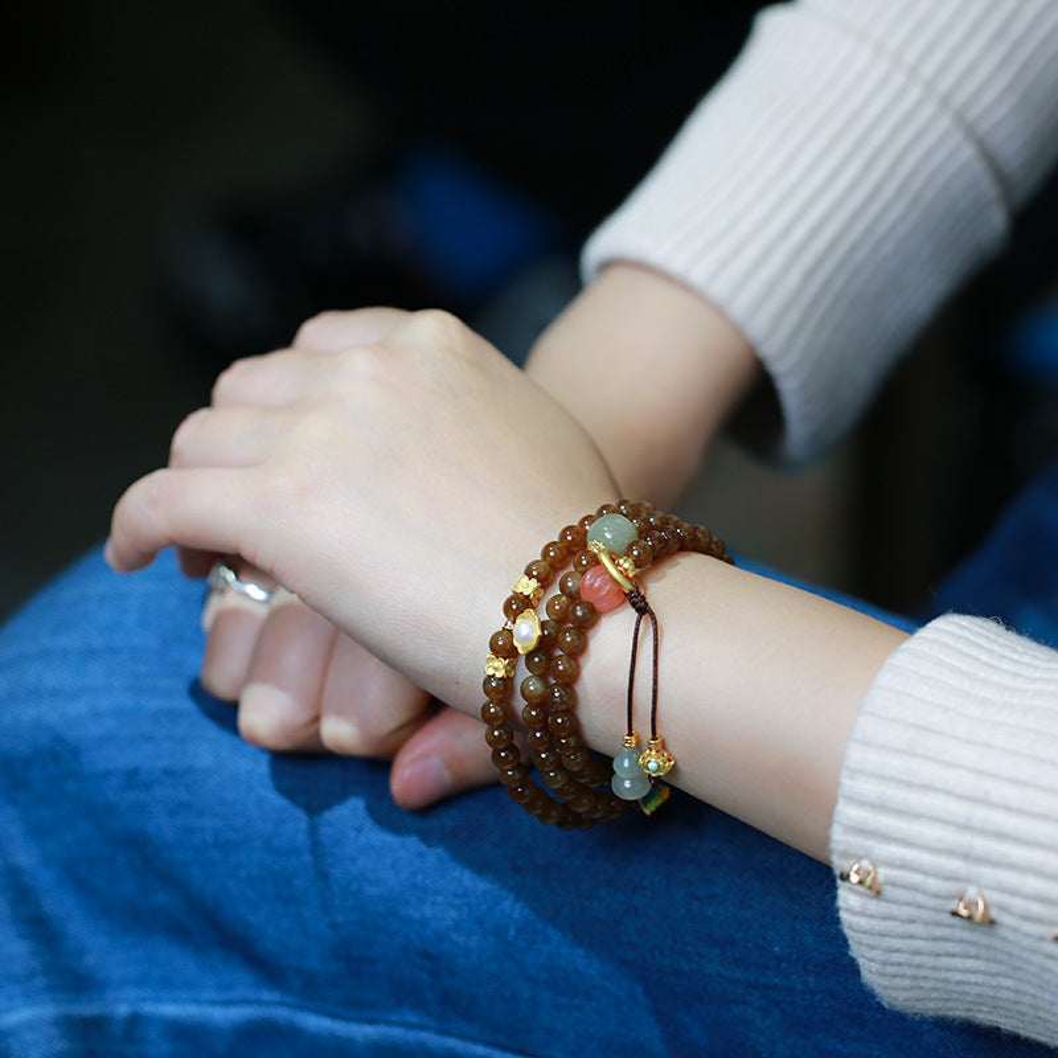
<question>Determine the length of the beaded bracelet near x=558, y=667.
a. 6.5 cm
b. 9.9 cm</question>
<answer>a</answer>
<question>Would you say the beaded bracelet near x=558, y=667 or the silver ring near x=237, y=585 is farther from the camera?
a. the beaded bracelet
b. the silver ring</question>
<answer>b</answer>
